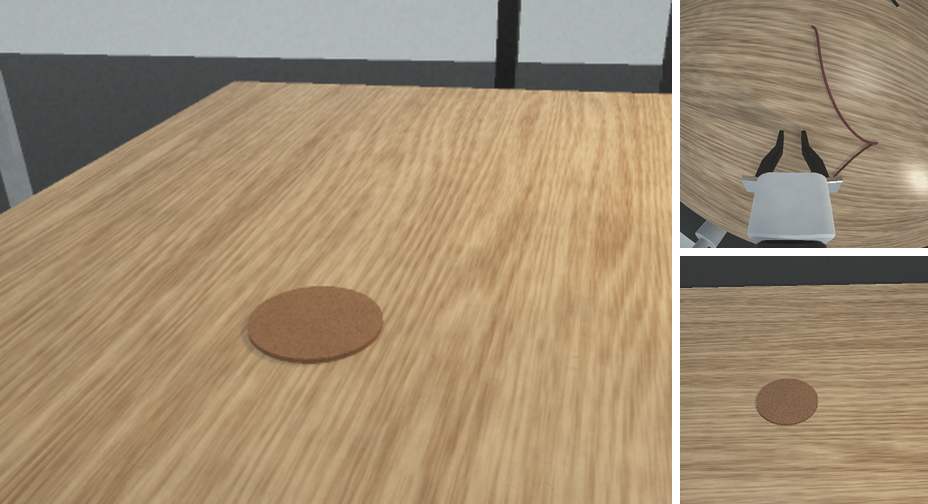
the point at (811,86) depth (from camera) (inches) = 6.7
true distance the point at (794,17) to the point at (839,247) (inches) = 17.9
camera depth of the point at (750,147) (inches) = 7.7
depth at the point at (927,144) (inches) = 6.7
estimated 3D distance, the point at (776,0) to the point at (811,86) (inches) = 5.5
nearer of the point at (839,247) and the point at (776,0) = point at (776,0)
